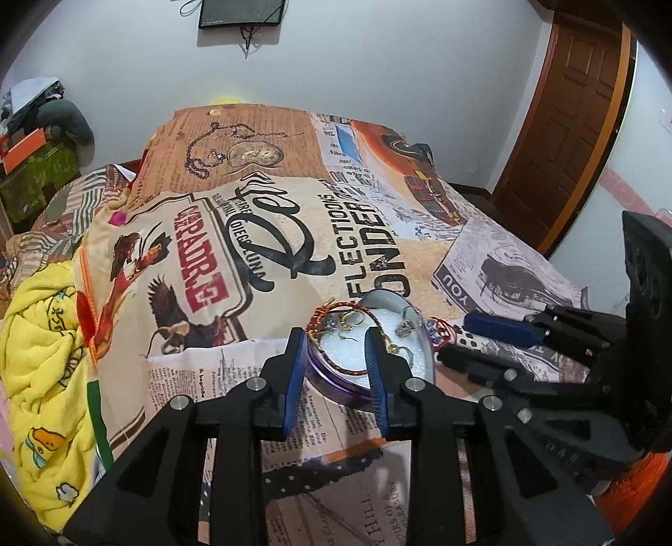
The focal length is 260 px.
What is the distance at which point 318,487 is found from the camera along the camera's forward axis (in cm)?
12.1

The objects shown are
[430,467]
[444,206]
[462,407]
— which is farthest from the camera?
[444,206]

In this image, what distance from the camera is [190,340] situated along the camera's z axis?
183 mm

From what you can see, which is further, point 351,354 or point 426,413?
point 351,354

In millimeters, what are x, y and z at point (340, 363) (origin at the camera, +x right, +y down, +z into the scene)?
(3, 66, 174)

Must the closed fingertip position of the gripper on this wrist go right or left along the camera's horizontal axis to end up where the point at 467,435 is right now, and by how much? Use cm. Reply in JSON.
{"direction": "right", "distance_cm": 4.1}

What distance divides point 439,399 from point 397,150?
730 mm

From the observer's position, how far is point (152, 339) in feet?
0.586

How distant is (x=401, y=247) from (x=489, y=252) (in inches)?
6.97

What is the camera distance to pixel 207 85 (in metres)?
0.938

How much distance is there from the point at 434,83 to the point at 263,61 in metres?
1.023

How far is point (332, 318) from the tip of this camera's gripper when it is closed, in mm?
60

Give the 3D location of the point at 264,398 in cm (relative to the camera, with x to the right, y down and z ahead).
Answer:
(-2.3, 4.1, 7.3)

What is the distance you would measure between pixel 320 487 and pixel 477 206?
2190 mm

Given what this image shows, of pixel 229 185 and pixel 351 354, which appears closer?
pixel 351 354

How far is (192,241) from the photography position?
0.798 ft

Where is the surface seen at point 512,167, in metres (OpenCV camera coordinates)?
(1.455, -0.855, 1.661)

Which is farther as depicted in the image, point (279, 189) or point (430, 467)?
point (279, 189)

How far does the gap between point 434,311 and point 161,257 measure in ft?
0.996

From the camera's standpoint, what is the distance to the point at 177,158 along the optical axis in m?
0.419

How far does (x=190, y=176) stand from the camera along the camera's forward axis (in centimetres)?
41.6

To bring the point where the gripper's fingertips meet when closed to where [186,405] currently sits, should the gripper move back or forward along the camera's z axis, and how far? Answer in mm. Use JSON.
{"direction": "back", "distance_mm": 69}

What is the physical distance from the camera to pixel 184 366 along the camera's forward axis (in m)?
0.168

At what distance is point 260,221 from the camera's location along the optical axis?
27.0cm

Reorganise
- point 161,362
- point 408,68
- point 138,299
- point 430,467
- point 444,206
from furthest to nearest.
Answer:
point 408,68 > point 444,206 > point 138,299 > point 161,362 > point 430,467

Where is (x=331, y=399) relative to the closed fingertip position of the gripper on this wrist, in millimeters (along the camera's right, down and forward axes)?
(-4, 57, 38)

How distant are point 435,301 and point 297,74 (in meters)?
1.346
